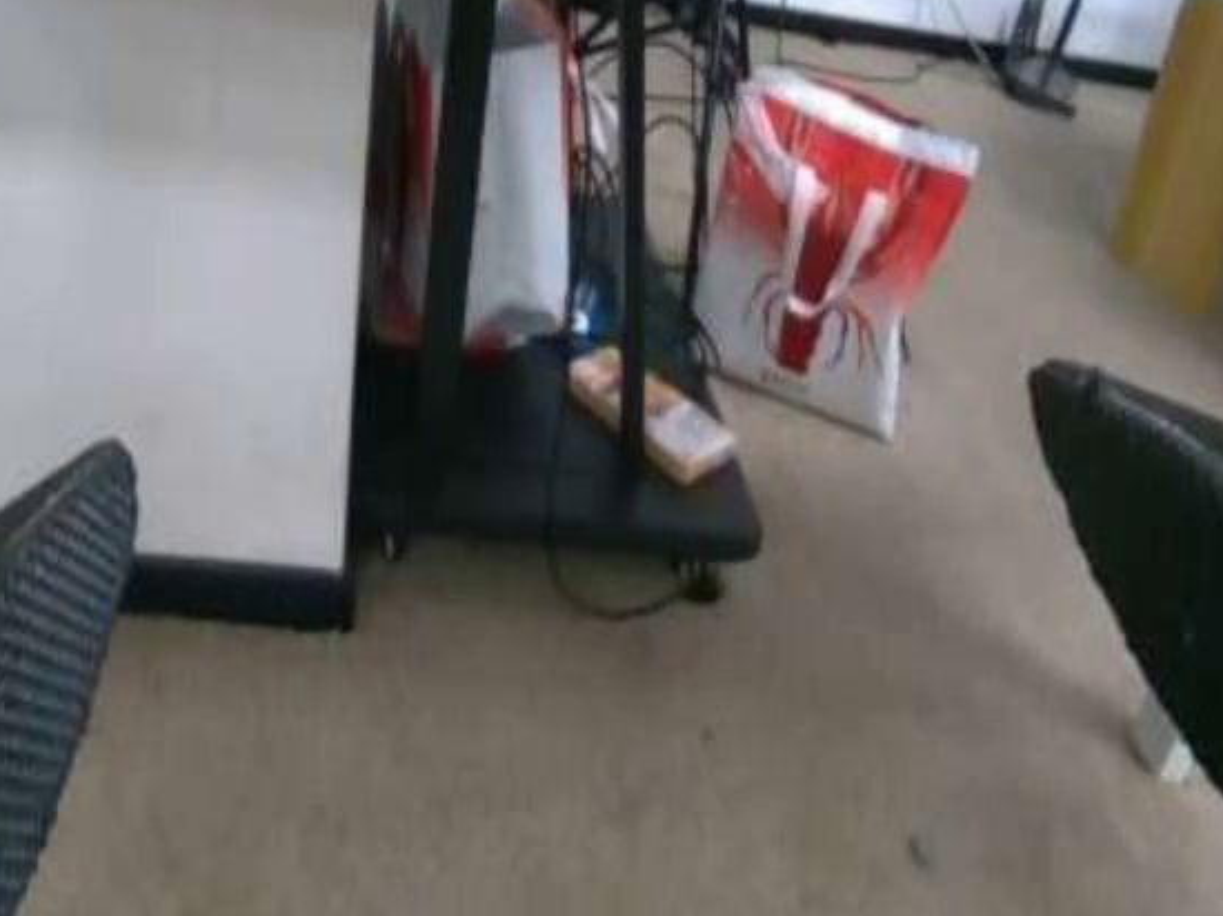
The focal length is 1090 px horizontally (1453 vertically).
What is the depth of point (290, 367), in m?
0.915
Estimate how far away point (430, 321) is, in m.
1.044
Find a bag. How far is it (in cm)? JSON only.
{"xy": [837, 194], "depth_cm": 135.0}
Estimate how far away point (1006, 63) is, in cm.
300.0
